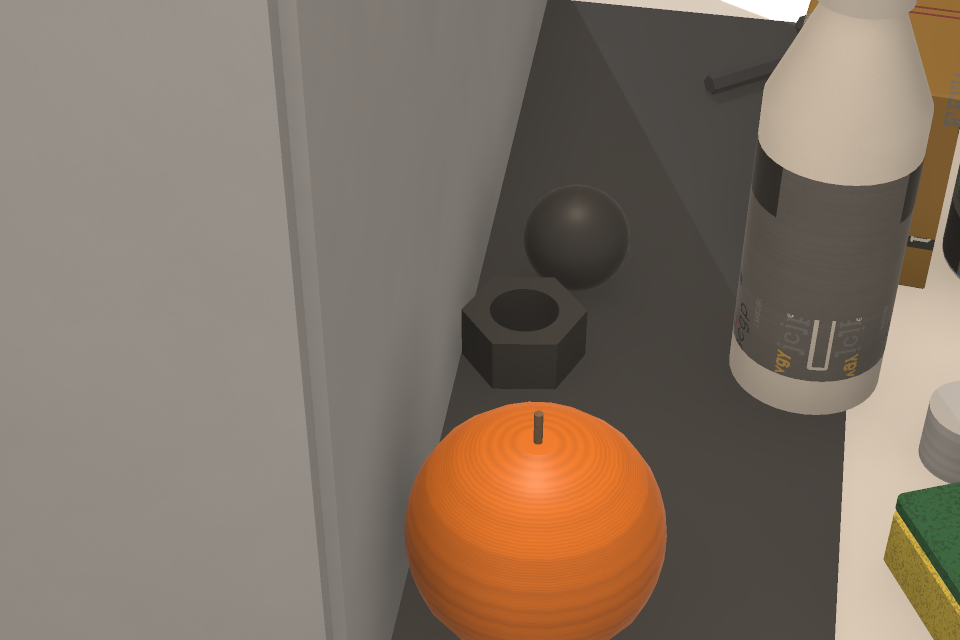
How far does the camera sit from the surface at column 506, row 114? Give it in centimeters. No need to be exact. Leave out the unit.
64
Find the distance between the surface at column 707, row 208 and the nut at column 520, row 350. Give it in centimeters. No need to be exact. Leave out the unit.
14
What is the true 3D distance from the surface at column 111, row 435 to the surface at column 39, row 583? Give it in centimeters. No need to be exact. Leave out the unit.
6
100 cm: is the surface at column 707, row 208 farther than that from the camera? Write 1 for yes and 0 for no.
0
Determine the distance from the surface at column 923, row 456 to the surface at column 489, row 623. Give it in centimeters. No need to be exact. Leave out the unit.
18
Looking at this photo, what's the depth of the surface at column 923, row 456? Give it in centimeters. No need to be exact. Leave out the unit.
52
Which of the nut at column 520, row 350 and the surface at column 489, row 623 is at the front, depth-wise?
surface at column 489, row 623
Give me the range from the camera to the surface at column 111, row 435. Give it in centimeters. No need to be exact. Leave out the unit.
34
